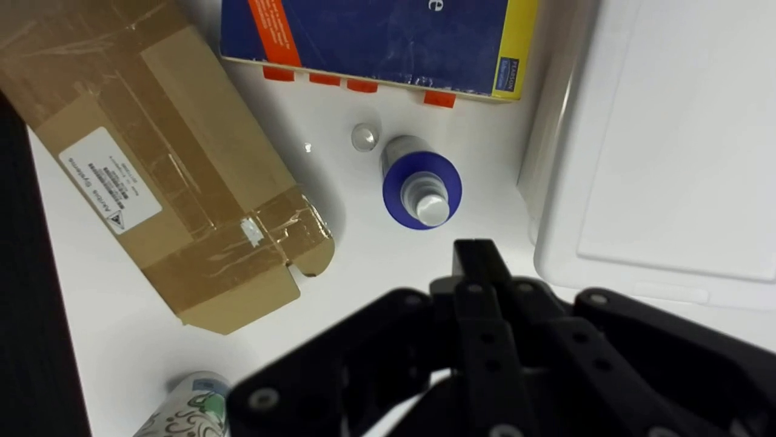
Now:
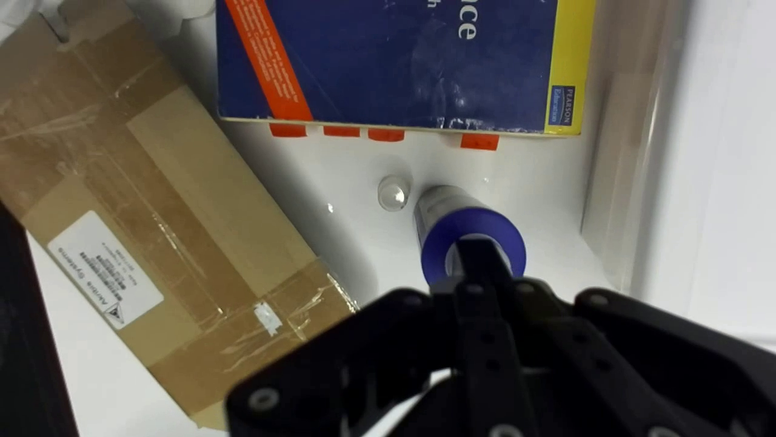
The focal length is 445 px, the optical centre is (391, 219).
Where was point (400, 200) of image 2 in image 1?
[370, 142]
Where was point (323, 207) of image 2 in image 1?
[303, 145]
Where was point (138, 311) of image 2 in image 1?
[138, 219]
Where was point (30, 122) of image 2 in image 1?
[50, 43]
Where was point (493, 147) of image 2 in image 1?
[450, 105]
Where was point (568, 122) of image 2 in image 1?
[511, 89]
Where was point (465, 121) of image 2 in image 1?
[429, 80]
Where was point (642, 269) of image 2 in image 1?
[551, 204]
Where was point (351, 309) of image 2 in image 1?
[323, 232]
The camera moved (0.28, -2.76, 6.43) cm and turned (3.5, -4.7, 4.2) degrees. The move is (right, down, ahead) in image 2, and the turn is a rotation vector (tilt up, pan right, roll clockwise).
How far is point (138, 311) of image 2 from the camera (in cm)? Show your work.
Same point in image 1: (138, 219)
Lens distortion: small
Corrected for the turn = (138, 219) rotated by (-3.5, 4.7, -4.2) degrees = (185, 262)
Shift in y = 262 - 311 = -49 px
Pixels from centre = 262 - 219 = 43 px
Depth = (focal length * move down - pixels from centre * move ahead) / shift = (445 * (-2.76) - 43 * 6.43) / (-49) = (-1228.2 - 276.49) / (-49) = -1504.69 / (-49) = 30.7 cm
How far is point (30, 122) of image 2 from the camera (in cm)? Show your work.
Same point in image 1: (50, 43)
Lens distortion: small
Corrected for the turn = (50, 43) rotated by (-3.5, 4.7, -4.2) degrees = (101, 105)
Shift in x = 101 - 30 = 71 px
Pixels from centre = 101 - 391 = -290 px
Depth = (focal length * move right - pixels from centre * move ahead) / shift = (445 * 0.28 - (-290) * 6.43) / 71 = (124.6 - (-1864.7)) / 71 = 1989.3 / 71 = 28.0 cm
